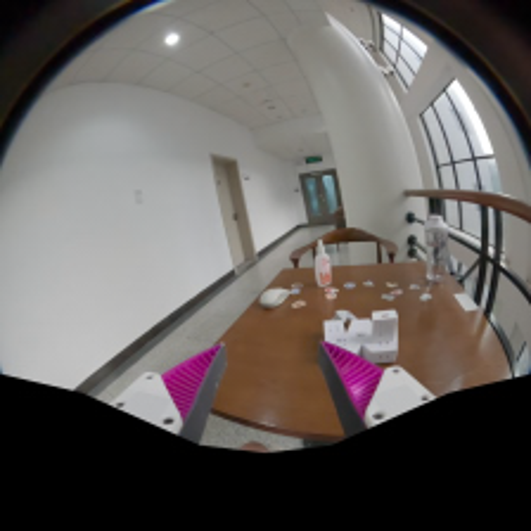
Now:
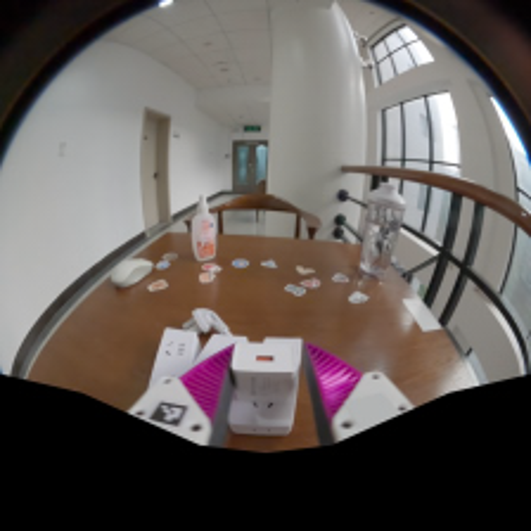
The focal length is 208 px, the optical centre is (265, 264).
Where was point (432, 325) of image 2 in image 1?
[472, 307]
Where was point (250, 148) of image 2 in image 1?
[316, 179]
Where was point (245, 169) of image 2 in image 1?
[316, 200]
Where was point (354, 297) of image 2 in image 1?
[423, 297]
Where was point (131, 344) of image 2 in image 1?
[296, 337]
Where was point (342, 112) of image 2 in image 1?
[392, 139]
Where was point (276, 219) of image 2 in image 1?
[359, 248]
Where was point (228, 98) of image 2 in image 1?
[284, 134]
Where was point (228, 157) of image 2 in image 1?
[298, 191]
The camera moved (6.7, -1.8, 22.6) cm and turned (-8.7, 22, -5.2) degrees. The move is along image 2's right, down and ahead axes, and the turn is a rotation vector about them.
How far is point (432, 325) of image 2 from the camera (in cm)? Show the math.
Match in image 1: (472, 307)
Lens distortion: too large to triangulate
Estimated depth: about 26.7 cm
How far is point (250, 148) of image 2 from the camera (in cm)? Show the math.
Match in image 1: (316, 179)
Lens distortion: too large to triangulate
Estimated depth: about 623.2 cm
